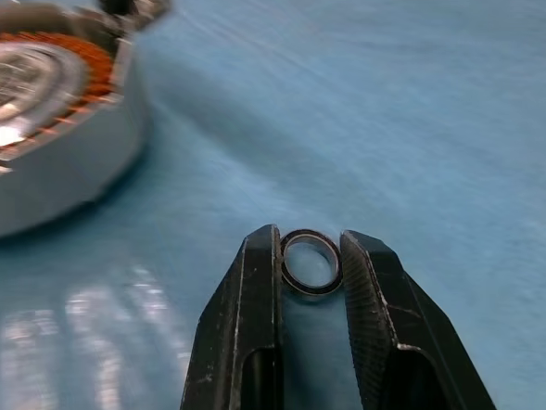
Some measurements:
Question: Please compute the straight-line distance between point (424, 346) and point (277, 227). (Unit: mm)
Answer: 52 mm

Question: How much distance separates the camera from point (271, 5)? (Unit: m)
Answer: 0.21 m

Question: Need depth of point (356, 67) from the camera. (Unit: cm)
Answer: 17 cm

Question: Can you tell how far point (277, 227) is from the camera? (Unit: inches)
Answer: 4 in

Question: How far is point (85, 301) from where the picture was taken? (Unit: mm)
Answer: 97 mm

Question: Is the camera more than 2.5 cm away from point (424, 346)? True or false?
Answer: True

